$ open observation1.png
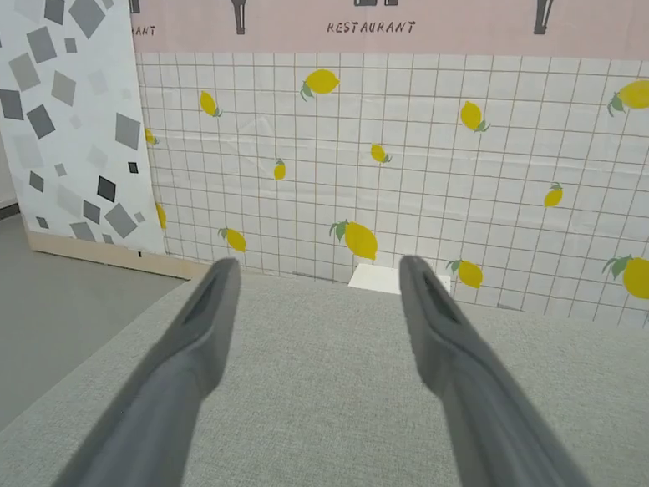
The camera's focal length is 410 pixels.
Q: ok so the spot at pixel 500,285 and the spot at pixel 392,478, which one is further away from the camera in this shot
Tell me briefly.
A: That would be the spot at pixel 500,285.
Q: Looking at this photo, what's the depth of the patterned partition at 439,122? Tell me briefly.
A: The depth is 33.6 inches.
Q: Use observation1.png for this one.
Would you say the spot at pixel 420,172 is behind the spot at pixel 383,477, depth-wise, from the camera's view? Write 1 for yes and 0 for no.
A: 1
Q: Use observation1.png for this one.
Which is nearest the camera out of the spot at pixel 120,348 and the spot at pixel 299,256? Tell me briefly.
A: The spot at pixel 120,348, I think.
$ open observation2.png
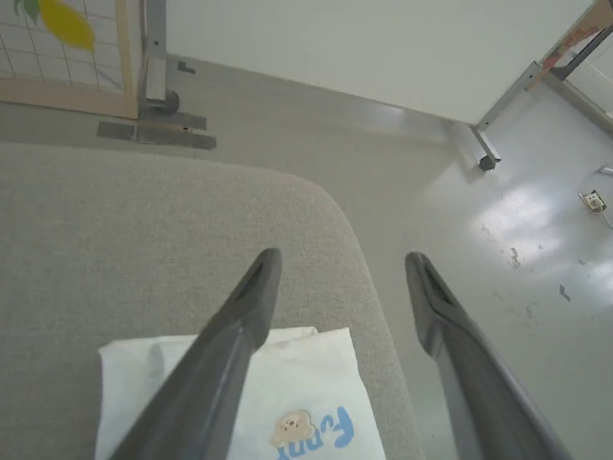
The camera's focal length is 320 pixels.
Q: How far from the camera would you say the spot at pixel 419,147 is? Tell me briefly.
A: The depth is 45.9 inches.
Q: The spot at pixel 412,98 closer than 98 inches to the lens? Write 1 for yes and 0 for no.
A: 1
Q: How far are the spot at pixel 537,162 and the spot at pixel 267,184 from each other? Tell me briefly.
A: They're about 63.6 inches apart.
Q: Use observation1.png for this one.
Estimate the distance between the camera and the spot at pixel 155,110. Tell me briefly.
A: Close to 39.9 inches.
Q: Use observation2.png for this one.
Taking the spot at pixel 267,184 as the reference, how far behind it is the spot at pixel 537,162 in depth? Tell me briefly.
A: My estimate is 43.1 inches.
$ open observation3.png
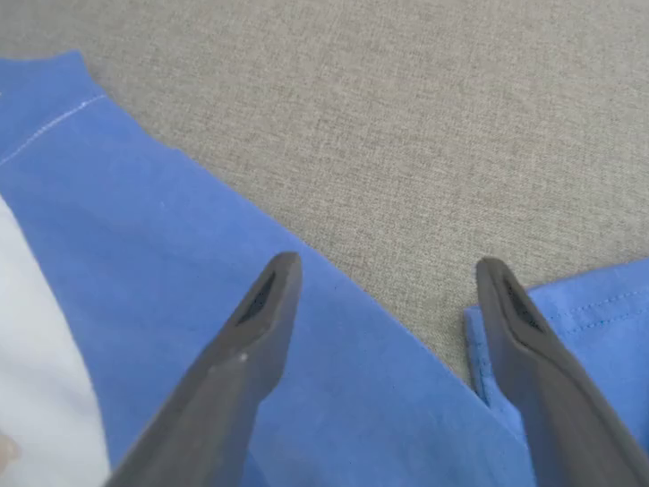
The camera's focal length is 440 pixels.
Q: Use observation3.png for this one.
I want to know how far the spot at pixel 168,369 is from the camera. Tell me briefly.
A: Its depth is about 5.5 inches.
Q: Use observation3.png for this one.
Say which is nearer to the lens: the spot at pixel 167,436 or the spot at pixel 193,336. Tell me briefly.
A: The spot at pixel 167,436 is closest.
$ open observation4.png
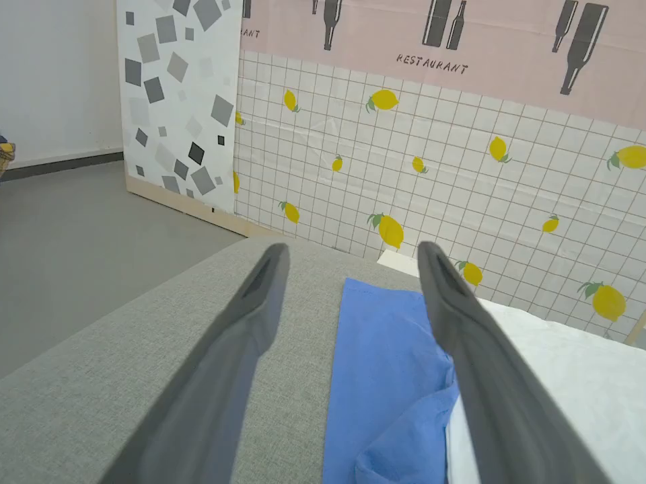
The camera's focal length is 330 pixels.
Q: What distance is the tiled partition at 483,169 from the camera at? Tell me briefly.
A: Looks like 32.3 inches.
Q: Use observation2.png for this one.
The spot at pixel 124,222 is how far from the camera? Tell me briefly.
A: It's roughly 9.7 inches from the lens.
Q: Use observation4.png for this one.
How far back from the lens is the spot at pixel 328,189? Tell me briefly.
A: Depth: 40.6 inches.
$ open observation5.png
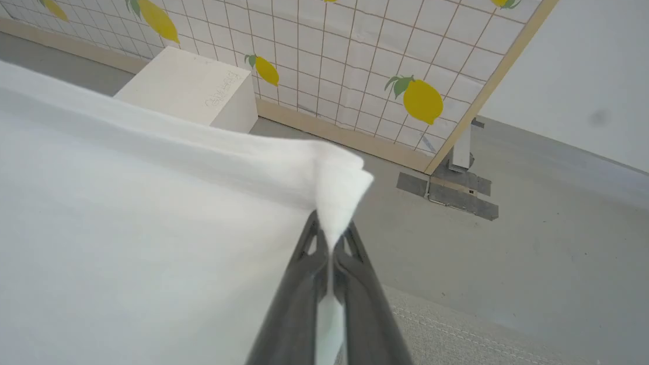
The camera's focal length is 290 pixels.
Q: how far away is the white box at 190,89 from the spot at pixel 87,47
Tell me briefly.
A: It comes to 17.7 inches.
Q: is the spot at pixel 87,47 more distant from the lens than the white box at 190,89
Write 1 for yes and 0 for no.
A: 1
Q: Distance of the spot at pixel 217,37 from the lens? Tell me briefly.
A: Roughly 23.8 inches.
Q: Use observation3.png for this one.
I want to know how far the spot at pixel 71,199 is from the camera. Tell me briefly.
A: The camera is 6.3 inches from the spot at pixel 71,199.
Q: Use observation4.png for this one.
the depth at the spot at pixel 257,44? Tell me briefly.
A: 37.5 inches.
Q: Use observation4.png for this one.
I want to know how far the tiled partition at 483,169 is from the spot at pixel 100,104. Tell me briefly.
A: Around 68.7 inches, point to point.
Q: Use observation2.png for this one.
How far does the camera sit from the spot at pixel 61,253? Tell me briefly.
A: Approximately 8.6 inches.
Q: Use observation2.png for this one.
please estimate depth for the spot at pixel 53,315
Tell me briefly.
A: I'd say 7.7 inches.
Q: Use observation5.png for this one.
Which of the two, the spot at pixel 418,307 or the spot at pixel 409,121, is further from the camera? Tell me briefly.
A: The spot at pixel 409,121 sits farther back.
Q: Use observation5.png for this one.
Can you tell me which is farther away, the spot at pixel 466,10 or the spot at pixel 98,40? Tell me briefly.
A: That would be the spot at pixel 98,40.
